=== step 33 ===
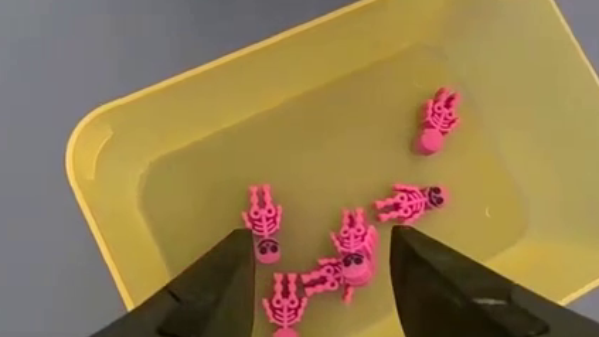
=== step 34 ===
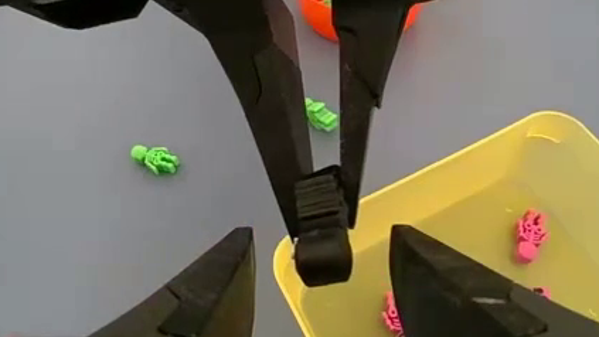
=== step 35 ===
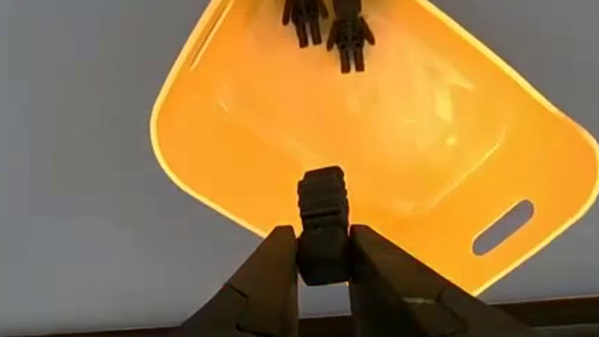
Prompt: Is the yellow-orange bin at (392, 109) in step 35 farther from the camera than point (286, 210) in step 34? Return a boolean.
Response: true

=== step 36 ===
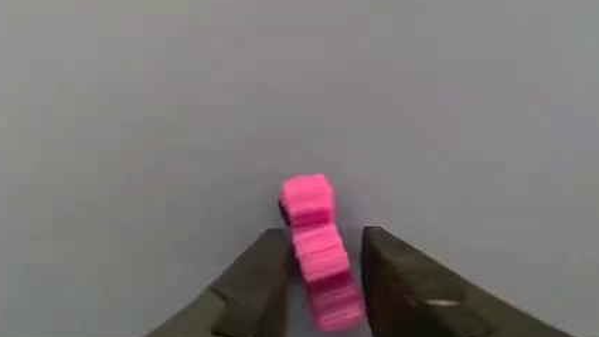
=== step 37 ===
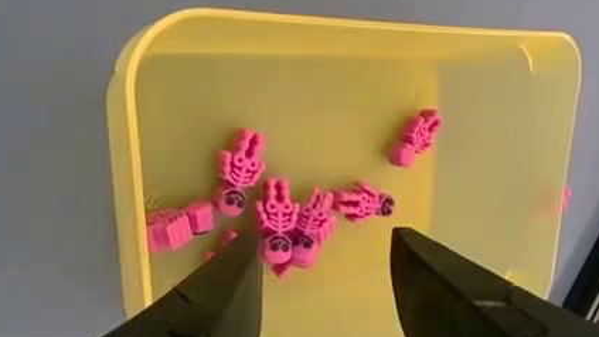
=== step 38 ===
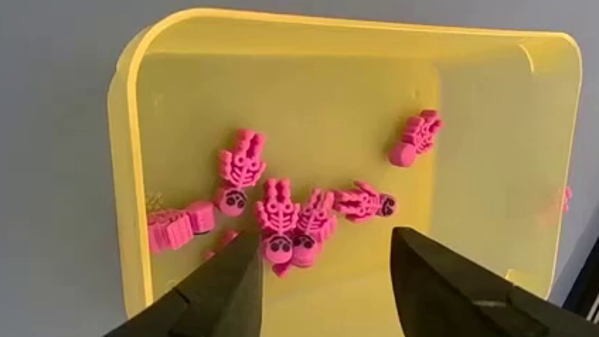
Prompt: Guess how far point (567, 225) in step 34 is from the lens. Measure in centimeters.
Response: ~28.9 cm

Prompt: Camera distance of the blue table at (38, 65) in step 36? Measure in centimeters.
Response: ~11.4 cm

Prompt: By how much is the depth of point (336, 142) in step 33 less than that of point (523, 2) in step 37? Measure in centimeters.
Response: 5.1 cm

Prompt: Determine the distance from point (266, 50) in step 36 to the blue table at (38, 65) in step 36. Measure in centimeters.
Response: ~5.8 cm

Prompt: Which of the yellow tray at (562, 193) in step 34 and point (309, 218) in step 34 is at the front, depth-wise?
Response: point (309, 218) in step 34

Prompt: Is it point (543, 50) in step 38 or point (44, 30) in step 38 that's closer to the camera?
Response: point (44, 30) in step 38

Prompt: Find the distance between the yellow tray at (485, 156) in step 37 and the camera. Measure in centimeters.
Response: ~23.3 cm

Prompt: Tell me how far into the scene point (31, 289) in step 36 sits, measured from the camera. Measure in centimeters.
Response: ~10.5 cm

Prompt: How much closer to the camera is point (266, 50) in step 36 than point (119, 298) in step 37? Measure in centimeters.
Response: 5.4 cm

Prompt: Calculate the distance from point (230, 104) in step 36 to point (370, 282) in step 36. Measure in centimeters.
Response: ~5.5 cm

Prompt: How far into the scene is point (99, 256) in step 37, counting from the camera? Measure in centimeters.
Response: ~16.6 cm

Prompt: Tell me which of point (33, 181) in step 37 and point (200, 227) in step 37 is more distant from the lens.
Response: point (200, 227) in step 37

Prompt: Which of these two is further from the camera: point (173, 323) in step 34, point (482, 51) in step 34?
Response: point (482, 51) in step 34

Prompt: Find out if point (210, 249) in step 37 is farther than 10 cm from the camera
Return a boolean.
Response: true

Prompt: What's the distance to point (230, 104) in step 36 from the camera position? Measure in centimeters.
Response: ~11.6 cm

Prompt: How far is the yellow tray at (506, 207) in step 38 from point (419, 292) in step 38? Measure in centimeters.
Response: ~15.9 cm

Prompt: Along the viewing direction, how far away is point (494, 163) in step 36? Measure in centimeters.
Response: ~11.8 cm

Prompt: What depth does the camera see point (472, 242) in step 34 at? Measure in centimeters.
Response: ~29.1 cm

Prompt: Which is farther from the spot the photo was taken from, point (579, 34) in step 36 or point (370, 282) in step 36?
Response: point (579, 34) in step 36

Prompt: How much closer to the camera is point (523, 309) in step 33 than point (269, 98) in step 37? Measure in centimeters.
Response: 12.4 cm

